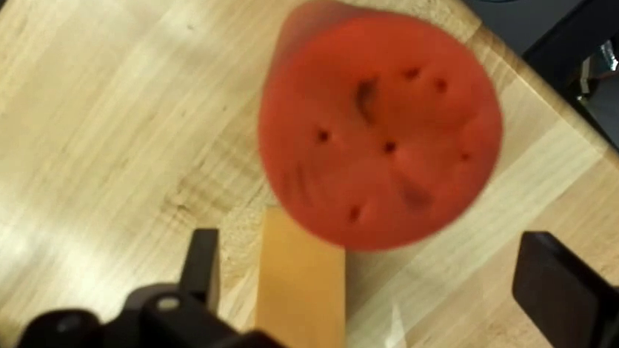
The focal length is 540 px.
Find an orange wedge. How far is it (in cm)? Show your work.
Position in the image: (302, 286)
Edges: (257, 291), (345, 292)
Span in the image = √((345 − 257)² + (292 − 291)²) = 88 px
Physical span ≈ 3.8 cm
Depth = focal length × physical span ÷ span in the image = 540 × 3.8 ÷ 88 = 23.3 cm
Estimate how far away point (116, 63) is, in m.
0.234
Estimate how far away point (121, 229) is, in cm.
25.6
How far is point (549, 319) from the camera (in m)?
0.141
